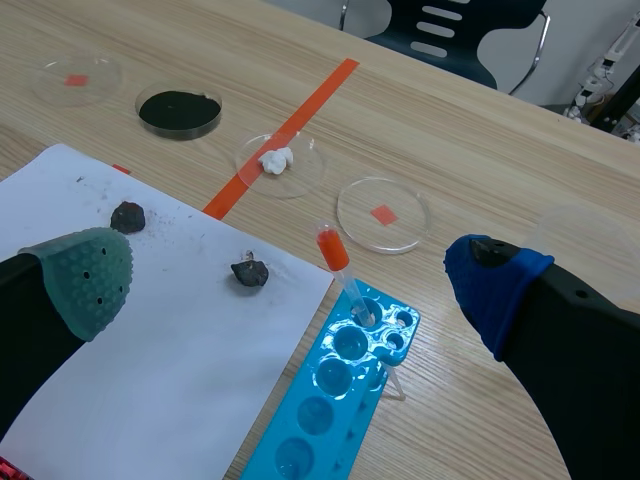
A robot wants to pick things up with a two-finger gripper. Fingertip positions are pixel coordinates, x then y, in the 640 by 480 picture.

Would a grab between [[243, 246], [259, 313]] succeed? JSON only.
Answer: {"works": true}

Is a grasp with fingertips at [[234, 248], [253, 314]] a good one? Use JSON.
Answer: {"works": true}

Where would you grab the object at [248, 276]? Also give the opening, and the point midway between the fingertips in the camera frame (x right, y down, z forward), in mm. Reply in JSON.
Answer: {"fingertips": [[247, 256], [257, 301]], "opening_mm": 42, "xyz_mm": [-59, 32, 316]}

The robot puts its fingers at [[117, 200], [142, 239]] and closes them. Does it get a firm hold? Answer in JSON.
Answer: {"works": true}

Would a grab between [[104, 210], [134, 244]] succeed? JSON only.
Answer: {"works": false, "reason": "slips"}

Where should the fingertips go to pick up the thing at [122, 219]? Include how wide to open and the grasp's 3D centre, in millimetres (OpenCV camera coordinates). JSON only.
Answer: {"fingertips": [[99, 230], [156, 209]], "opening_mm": 48, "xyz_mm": [-170, -16, 333]}

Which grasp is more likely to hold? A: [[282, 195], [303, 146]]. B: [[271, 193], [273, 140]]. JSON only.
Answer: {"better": "B", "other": "slips"}

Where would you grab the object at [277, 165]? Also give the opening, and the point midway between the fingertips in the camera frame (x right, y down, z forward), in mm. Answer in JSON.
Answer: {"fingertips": [[273, 146], [278, 186]], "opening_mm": 55, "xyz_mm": [-50, -72, 392]}

